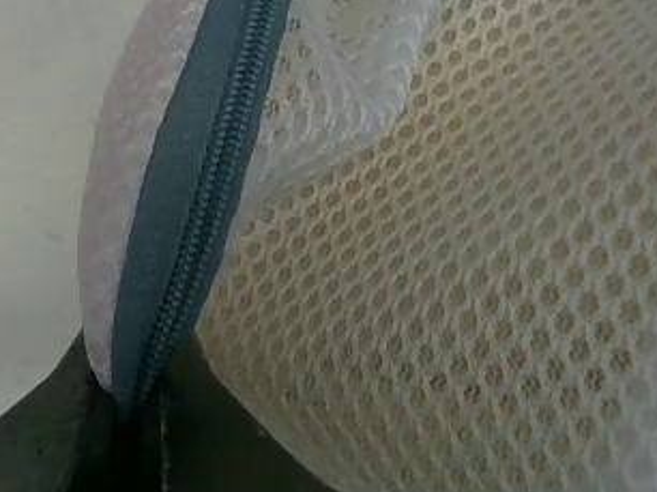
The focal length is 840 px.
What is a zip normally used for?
A zip is used to open and close an item such as a bag or garment.
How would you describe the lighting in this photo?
Dim and uneven
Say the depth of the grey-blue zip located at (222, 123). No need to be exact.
~12cm.
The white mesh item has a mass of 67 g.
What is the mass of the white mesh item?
The white mesh item has a mass of 67 g.
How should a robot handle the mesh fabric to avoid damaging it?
Grip gently, without snagging the holes
